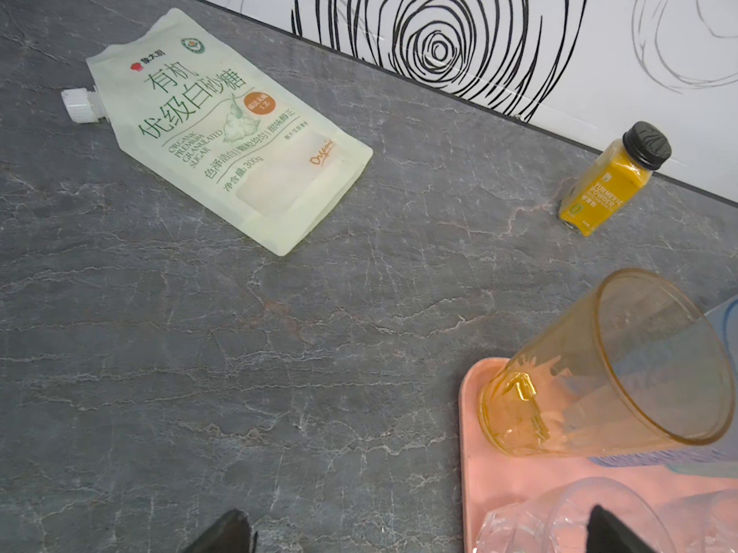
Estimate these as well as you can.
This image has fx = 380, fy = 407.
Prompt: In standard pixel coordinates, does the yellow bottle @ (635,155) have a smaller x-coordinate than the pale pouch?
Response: No.

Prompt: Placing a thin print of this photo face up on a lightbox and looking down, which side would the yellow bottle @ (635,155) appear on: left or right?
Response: Right.

